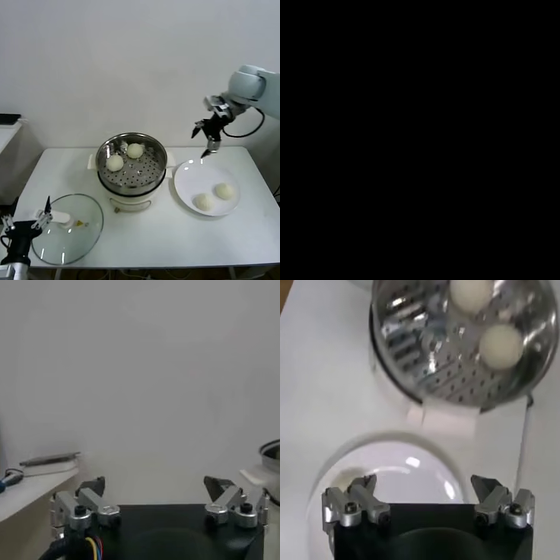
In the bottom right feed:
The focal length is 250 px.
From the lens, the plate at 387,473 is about 509 millimetres away.
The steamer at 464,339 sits 438 millimetres from the camera.
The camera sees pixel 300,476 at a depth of 476 millimetres.
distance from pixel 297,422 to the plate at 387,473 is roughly 207 millimetres
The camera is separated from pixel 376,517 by 147 millimetres.
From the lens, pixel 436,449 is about 548 millimetres away.
